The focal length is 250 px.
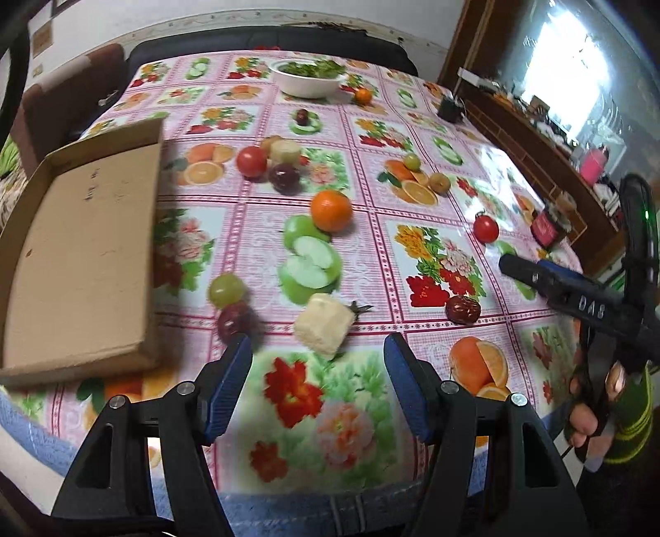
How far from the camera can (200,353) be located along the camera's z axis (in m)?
0.142

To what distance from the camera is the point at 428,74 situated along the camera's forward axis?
4.068 feet

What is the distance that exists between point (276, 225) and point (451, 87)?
174.7 cm

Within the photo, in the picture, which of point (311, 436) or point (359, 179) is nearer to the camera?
point (311, 436)

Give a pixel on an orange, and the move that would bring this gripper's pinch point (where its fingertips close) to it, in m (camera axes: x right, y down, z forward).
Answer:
(331, 210), offset (0.011, -0.083, 0.068)

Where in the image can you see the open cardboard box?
(82,247)

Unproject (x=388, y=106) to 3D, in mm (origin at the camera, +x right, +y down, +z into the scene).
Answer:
(151, -351, 446)

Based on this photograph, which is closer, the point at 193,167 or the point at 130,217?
the point at 130,217

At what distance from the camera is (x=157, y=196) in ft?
0.690

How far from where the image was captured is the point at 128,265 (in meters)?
0.159

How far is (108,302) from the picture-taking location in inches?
5.46

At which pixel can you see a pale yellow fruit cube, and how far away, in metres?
(324, 324), 0.140 metres

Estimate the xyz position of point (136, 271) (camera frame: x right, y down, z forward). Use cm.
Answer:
(-13.8, 0.0, 15.9)

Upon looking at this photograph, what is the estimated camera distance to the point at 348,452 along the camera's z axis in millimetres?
116

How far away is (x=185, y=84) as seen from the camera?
377mm

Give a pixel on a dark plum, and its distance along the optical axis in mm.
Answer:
[232, 321], 134 mm

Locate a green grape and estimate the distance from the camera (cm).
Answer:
[226,288], 15.3 cm

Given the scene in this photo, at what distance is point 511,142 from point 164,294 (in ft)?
4.164

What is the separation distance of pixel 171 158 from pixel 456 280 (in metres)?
0.338

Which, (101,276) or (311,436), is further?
(101,276)

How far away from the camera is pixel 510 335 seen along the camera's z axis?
0.181 meters

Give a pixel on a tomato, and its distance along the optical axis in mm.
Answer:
[251, 161], 225 mm

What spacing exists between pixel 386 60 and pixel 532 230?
1.503m
